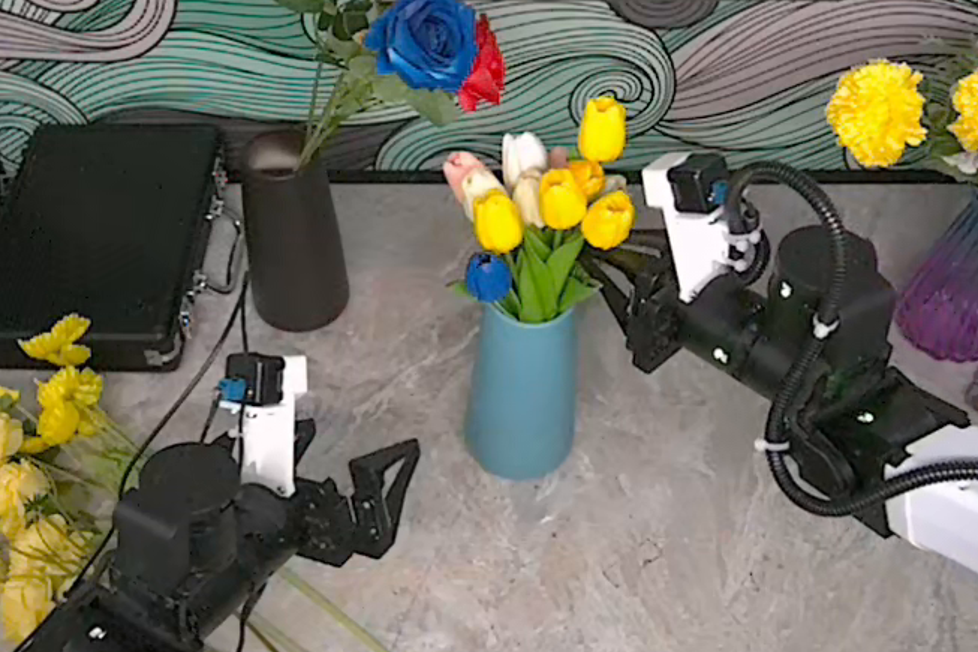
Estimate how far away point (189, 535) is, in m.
0.605
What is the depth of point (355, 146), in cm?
124.7
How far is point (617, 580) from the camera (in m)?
0.930
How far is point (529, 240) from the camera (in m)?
0.778
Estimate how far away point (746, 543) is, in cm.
95.3
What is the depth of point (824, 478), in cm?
63.1
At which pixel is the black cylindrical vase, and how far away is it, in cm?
(289, 200), 98.0 cm
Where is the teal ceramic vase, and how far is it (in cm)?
(523, 369), 87.3 cm
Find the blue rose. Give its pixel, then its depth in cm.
(427, 38), 70.4 cm
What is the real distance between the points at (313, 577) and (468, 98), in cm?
42.9
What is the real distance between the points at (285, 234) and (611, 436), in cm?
36.3
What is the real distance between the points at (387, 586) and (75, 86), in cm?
64.3
